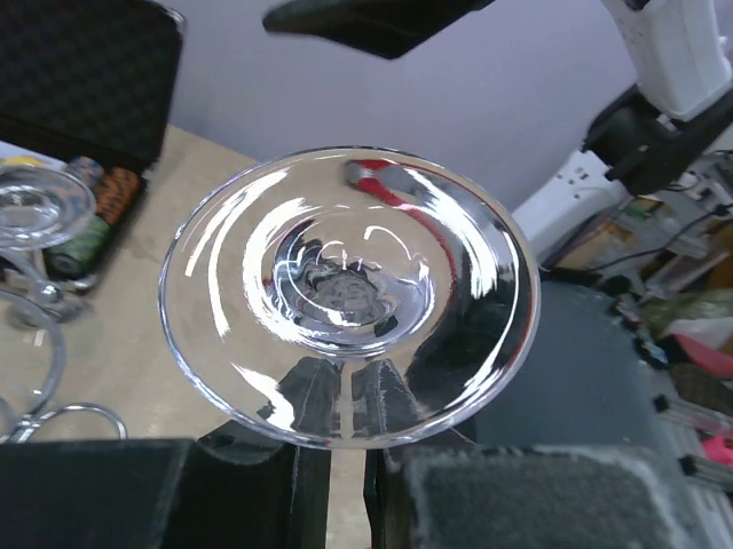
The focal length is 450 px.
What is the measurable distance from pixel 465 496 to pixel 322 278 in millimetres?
70

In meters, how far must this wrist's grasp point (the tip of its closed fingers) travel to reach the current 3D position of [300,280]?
0.058

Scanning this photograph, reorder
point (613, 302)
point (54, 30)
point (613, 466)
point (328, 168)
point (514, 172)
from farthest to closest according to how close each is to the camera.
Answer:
point (613, 302), point (514, 172), point (54, 30), point (328, 168), point (613, 466)

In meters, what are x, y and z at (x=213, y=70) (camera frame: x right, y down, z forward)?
(-0.262, -0.340, 0.723)

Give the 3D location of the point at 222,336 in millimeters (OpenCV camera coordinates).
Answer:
(-28, 11, 83)

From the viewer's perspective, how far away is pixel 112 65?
546mm

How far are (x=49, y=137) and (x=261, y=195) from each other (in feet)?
2.102

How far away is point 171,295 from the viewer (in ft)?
0.274

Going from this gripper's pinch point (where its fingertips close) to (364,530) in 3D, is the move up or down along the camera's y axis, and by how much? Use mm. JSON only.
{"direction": "down", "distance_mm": 237}

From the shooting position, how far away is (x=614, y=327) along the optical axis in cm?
94.6

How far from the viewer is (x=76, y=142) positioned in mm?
584

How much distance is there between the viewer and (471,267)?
0.091 meters

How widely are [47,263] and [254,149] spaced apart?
1.403 ft

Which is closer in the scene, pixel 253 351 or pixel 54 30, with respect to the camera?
pixel 253 351

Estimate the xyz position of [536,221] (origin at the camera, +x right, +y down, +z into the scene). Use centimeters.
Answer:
(18.8, -6.6, 51.4)

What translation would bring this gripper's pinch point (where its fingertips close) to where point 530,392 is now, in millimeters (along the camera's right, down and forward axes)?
(256, 157, 553)

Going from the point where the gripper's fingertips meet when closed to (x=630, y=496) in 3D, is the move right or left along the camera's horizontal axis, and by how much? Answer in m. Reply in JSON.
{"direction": "right", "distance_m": 0.026}

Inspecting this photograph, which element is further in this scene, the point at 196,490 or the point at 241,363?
the point at 241,363

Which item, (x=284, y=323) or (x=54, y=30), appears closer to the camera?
(x=284, y=323)

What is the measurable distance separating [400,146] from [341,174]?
72.3 cm

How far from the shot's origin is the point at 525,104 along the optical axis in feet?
2.369

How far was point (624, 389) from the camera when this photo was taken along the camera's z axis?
32.14 inches

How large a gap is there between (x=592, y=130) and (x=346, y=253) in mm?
498

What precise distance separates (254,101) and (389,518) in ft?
2.624

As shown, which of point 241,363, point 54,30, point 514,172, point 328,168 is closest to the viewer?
point 241,363

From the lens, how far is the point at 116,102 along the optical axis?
0.569 metres

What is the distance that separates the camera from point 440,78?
70.6 cm
